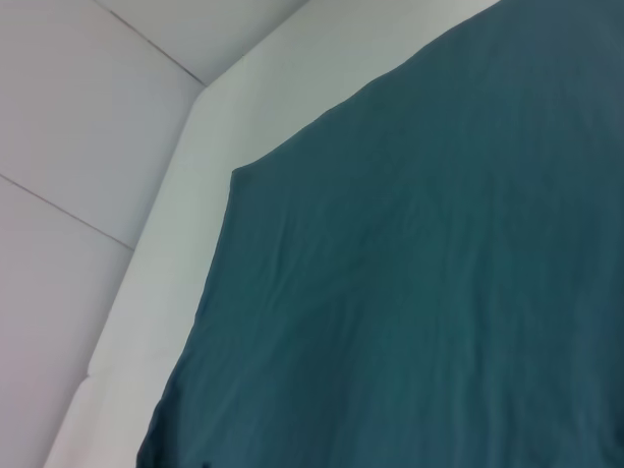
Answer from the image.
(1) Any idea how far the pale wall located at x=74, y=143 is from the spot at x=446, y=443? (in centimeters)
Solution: roughly 83.8 centimetres
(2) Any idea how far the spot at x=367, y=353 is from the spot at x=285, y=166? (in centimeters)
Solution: roughly 33.8 centimetres
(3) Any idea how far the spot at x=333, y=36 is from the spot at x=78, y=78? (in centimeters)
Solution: roughly 46.5 centimetres
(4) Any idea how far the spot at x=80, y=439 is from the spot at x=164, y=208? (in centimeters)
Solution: roughly 38.2 centimetres
